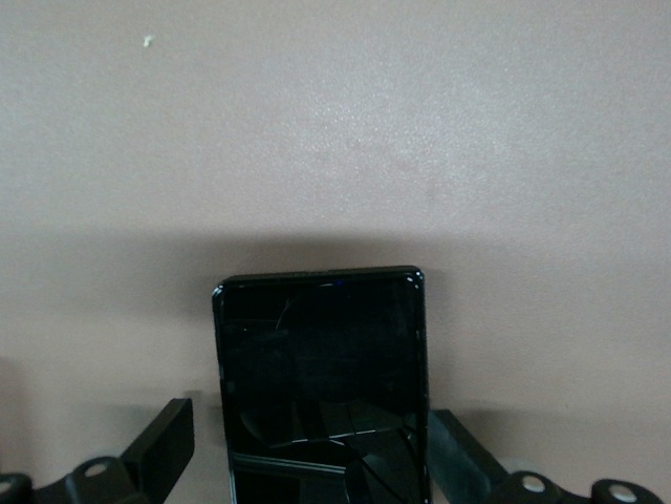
Prompt: How far do I need to slide sideways to line up with the phone at pixel column 322, row 351 in mm?
Response: right 5

Prompt: Given the wrist camera frame, should the end effector be moved up or down to point directly at the phone at pixel column 322, row 351?
Response: up

